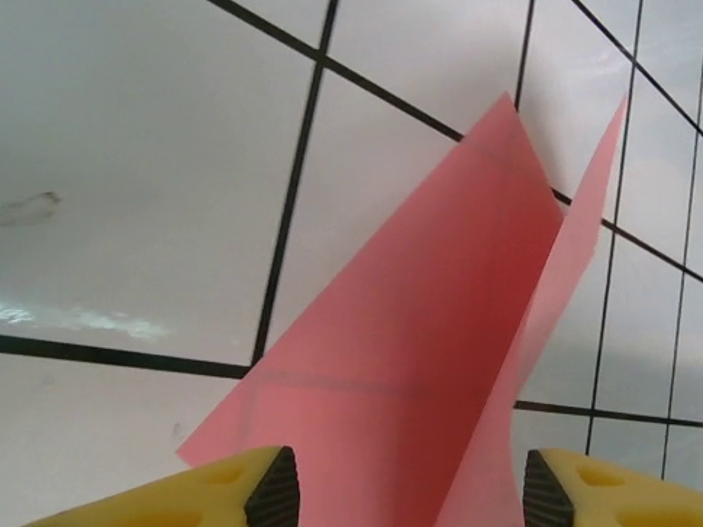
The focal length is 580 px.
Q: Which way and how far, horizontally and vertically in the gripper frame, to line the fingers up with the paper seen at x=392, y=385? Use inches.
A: left by 0.2 / down by 2.2
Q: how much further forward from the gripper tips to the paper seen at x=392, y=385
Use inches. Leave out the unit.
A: 3.7
